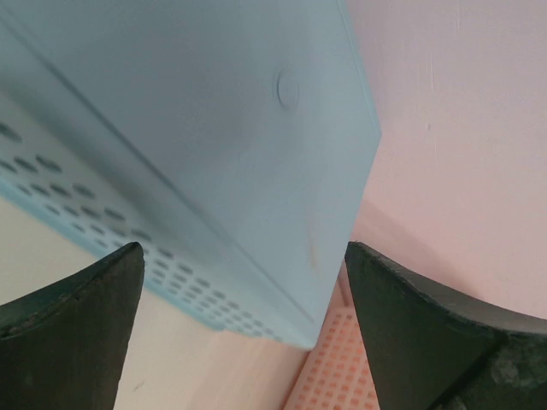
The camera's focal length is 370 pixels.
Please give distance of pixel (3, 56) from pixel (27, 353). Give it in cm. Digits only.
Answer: 7.6
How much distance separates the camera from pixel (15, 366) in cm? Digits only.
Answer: 6.4
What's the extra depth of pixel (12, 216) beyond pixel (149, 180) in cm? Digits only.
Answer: 2.2
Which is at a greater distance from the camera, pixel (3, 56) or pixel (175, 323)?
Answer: pixel (175, 323)
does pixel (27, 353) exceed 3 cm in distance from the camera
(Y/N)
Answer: Y
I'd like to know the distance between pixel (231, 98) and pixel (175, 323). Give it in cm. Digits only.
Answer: 15.7
